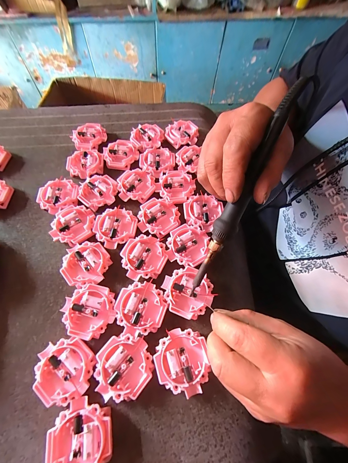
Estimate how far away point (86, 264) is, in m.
0.238
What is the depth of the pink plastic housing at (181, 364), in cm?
20.2
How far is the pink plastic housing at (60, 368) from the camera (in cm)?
20.0
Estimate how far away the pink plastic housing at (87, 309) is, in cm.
22.3
